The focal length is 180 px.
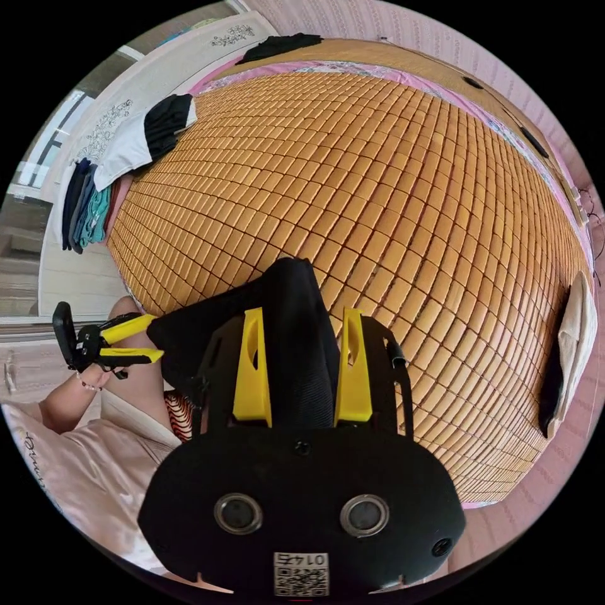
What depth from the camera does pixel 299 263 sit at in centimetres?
20.1

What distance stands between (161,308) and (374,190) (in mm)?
400

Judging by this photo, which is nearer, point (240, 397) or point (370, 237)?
point (240, 397)

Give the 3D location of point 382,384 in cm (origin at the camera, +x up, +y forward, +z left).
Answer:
(-3.2, 6.7, -3.4)

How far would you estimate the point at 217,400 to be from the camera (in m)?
0.06

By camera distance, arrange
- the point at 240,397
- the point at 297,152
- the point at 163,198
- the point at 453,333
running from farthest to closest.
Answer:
the point at 163,198 → the point at 297,152 → the point at 453,333 → the point at 240,397

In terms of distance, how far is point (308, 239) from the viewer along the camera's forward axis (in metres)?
0.21

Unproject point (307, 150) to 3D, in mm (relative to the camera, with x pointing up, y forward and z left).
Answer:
(248, 212, -7)

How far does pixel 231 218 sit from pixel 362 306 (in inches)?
8.86

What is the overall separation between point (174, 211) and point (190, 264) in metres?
0.15

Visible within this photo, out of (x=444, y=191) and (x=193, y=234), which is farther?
(x=193, y=234)

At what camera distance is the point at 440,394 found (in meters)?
0.17

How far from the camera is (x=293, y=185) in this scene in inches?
8.47

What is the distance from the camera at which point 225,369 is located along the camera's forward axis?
7.3 centimetres

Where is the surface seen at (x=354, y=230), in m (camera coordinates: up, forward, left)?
(0.093, 0.195, -0.061)

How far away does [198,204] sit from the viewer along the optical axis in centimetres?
25.4

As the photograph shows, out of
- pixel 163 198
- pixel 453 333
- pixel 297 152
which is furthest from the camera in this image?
pixel 163 198

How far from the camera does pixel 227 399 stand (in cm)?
6.1

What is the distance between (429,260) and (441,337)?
0.09m

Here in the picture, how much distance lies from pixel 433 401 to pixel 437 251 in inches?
7.33

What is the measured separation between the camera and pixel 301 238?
210 millimetres

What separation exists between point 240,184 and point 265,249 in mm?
139

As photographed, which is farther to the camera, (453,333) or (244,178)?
(244,178)
